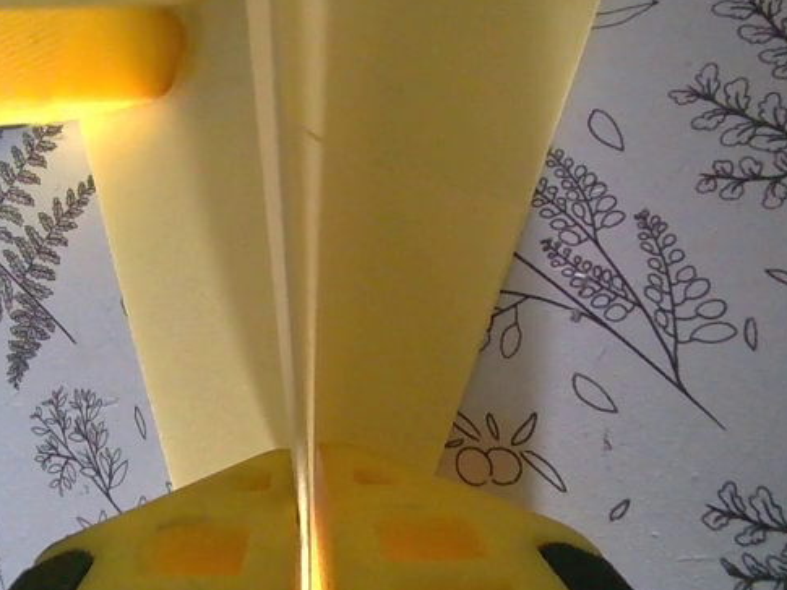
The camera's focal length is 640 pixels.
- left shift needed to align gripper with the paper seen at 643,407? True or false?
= False
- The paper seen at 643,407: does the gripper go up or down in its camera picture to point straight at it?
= up
